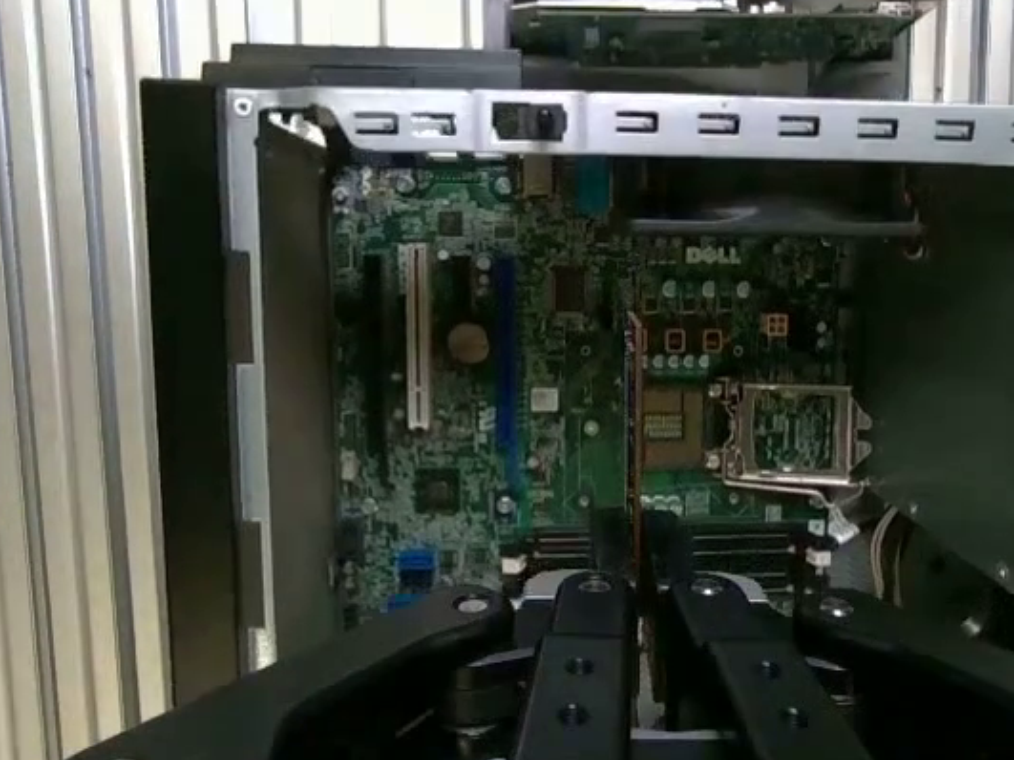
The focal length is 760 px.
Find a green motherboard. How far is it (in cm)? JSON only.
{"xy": [491, 279], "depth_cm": 36.0}
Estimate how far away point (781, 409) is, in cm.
37.7
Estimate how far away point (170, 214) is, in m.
0.20
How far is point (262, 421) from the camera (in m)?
0.21
